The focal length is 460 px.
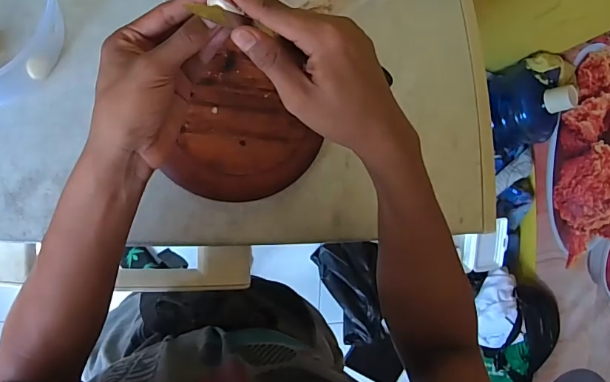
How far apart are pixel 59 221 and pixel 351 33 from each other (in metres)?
0.240

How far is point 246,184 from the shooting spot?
1.421 ft

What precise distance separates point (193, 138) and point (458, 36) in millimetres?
379

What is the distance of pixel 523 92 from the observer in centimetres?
142.0

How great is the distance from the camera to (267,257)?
4.685 ft

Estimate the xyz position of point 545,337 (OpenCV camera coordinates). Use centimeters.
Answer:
(88.9, 51.0, 140.2)

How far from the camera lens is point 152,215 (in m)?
0.422

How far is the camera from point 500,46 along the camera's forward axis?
4.494ft

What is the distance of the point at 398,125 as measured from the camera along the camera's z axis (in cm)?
31.3

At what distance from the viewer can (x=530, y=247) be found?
1582 mm

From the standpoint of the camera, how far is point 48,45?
376mm

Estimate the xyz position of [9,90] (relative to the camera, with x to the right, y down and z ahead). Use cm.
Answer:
(-28.5, -9.9, 36.9)

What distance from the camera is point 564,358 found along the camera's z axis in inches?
53.64

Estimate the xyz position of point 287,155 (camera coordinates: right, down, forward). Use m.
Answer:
(-0.017, -0.034, 0.444)
